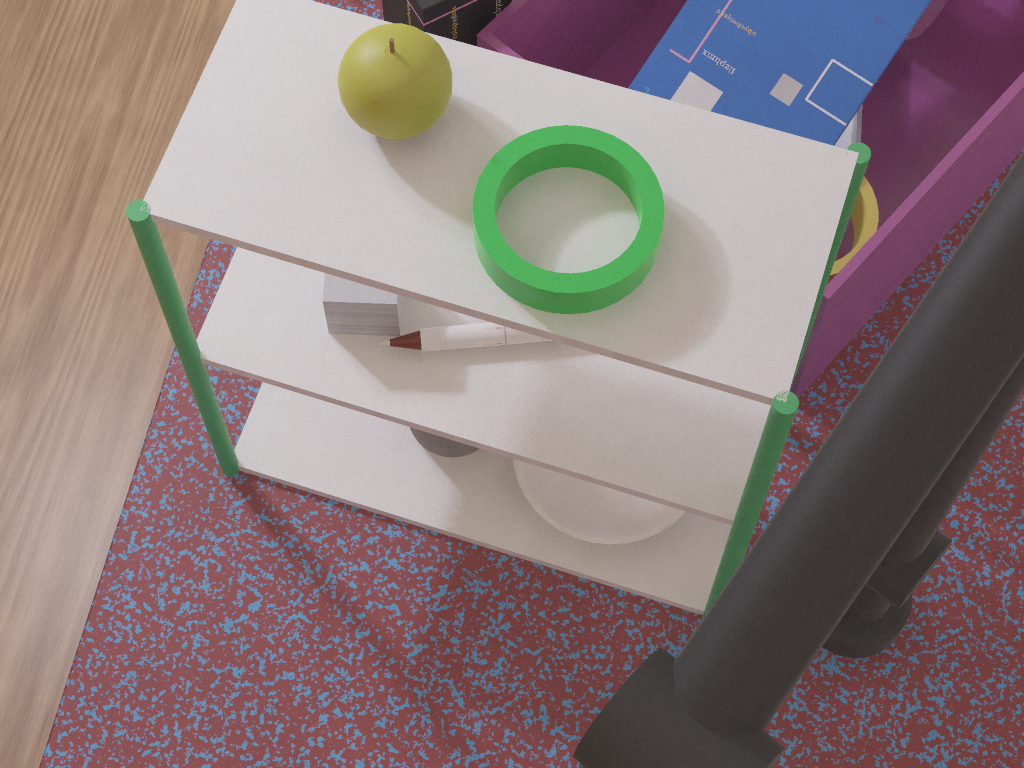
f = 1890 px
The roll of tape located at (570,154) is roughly 0.097 metres across.
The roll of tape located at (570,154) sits 0.995 metres from the camera.
